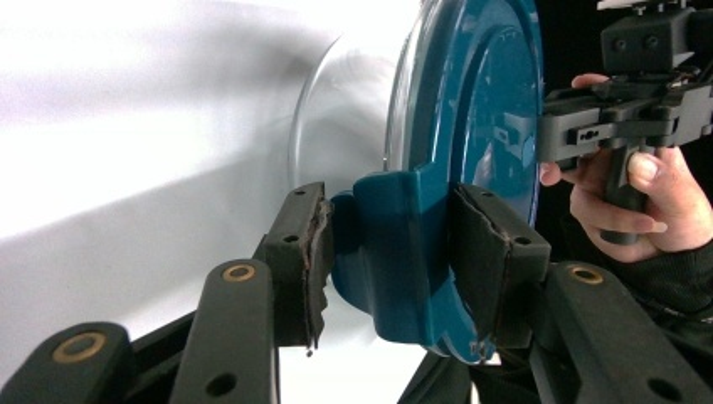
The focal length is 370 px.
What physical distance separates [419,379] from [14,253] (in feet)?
0.860

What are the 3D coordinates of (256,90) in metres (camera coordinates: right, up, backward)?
(-0.044, 0.050, -0.162)

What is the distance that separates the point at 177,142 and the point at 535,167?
17.3cm

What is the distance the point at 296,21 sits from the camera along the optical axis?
19.3 centimetres

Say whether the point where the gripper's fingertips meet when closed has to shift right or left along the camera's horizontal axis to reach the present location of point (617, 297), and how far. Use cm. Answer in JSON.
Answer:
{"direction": "right", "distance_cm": 3.4}

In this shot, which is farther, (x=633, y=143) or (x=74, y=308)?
(x=633, y=143)

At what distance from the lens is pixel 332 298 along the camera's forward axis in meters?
0.167

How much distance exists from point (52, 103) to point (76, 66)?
15 mm

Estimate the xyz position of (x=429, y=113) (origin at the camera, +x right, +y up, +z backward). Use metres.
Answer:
(0.020, 0.024, -0.098)

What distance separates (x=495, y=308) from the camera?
0.248 feet

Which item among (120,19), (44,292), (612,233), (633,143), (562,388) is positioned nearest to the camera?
(562,388)

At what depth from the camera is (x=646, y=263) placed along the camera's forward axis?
0.275 metres

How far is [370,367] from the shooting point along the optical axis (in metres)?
0.177

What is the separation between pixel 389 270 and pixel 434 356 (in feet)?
0.751

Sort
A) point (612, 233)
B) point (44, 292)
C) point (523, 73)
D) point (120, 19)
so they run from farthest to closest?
point (612, 233) → point (523, 73) → point (120, 19) → point (44, 292)

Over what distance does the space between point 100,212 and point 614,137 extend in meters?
0.233

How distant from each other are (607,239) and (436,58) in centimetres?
24.4

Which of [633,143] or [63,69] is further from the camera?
[633,143]

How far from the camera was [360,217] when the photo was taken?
0.331 ft

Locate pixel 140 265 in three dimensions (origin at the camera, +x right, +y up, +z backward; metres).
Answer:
(-0.066, -0.019, -0.111)

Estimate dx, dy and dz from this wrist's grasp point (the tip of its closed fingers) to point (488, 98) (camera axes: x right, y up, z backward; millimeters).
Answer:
(42, 48, -29)

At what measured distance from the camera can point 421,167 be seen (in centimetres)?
9.5

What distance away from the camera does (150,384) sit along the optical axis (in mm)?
55

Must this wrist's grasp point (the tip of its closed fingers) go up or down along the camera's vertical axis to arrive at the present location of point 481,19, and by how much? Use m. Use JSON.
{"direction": "up", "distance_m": 0.067}

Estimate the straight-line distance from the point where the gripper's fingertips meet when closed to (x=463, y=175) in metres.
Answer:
0.033

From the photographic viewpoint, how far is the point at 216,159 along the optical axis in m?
0.139
